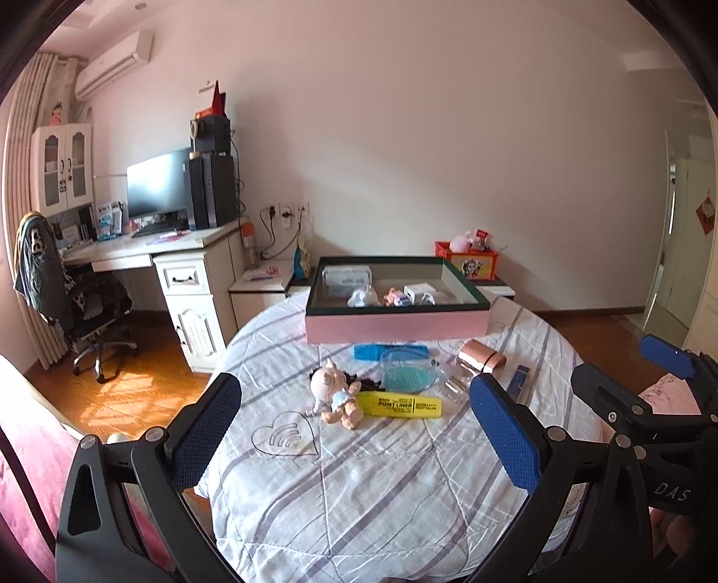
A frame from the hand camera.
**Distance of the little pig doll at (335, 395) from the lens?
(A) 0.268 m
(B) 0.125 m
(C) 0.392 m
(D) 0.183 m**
(A) 0.268 m

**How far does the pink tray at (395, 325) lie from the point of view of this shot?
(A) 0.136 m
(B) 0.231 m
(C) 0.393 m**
(C) 0.393 m

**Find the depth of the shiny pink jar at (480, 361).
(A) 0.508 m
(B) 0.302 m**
(B) 0.302 m

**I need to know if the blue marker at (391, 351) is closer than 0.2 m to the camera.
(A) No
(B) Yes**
(A) No

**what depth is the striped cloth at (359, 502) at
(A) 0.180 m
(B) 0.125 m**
(A) 0.180 m

